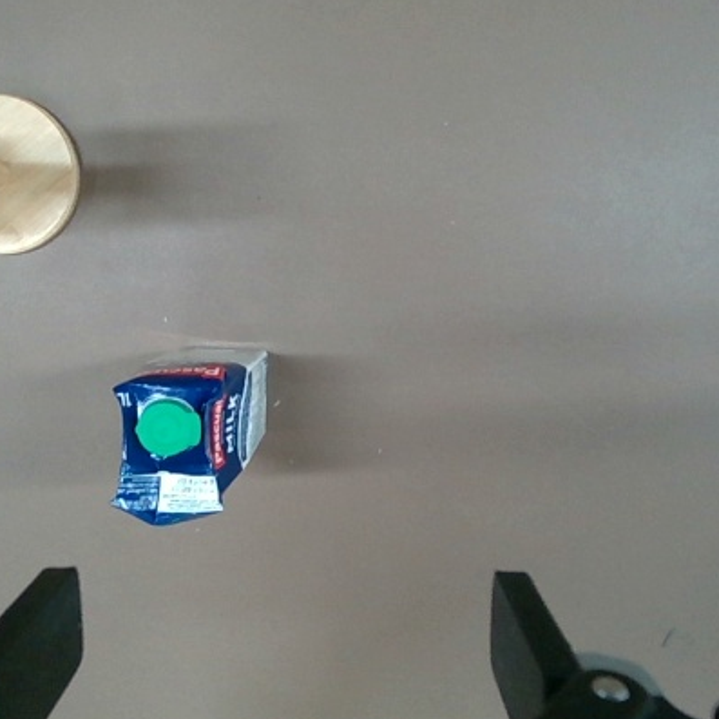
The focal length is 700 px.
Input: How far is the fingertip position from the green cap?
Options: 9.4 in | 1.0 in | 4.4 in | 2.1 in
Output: 9.4 in
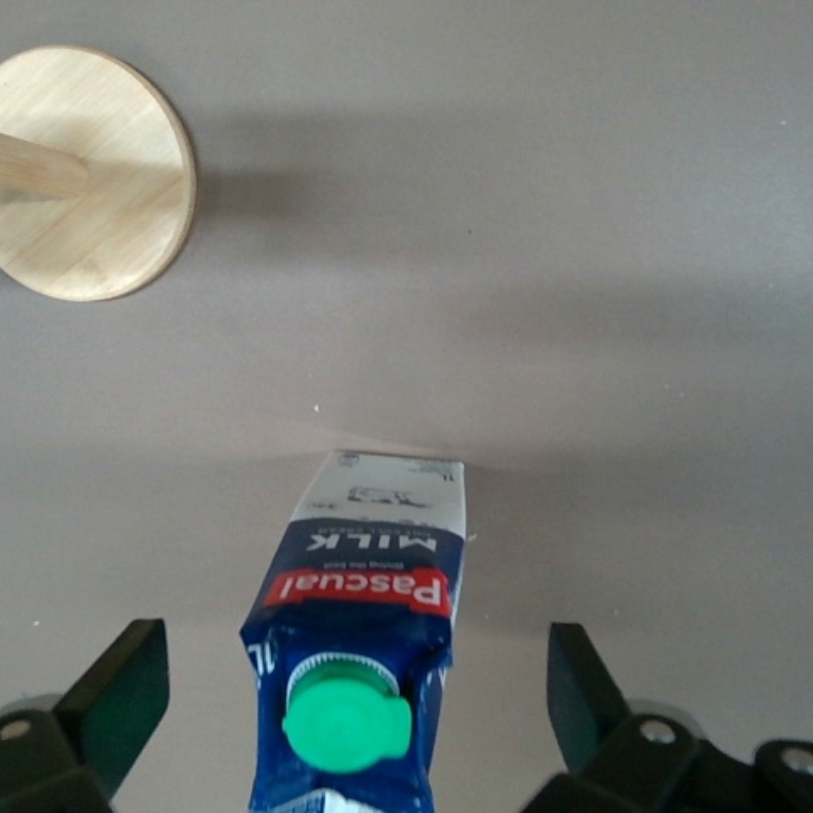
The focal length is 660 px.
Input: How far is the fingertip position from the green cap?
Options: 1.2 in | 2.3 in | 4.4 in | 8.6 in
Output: 1.2 in
